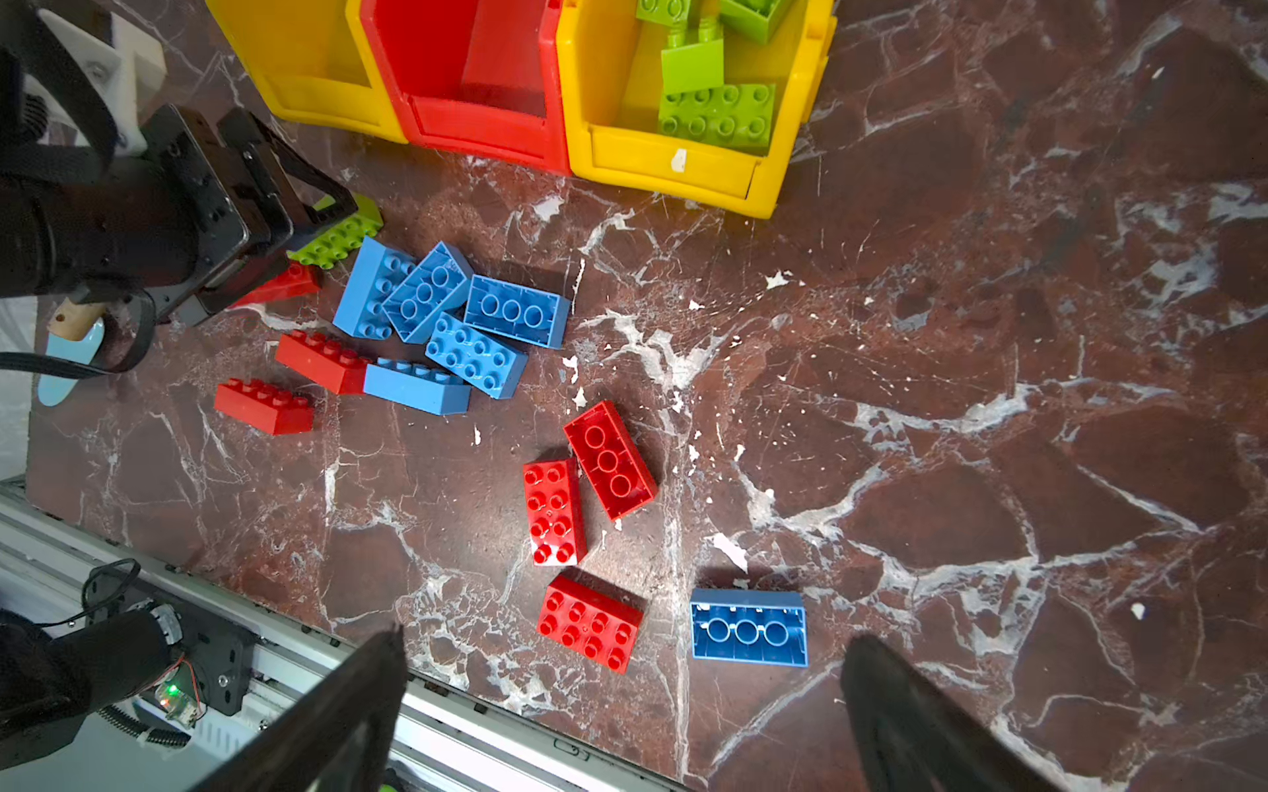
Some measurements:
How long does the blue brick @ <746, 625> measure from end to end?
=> approximately 65 mm
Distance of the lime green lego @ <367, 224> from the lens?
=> approximately 329 mm
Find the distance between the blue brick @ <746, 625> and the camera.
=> approximately 267 mm
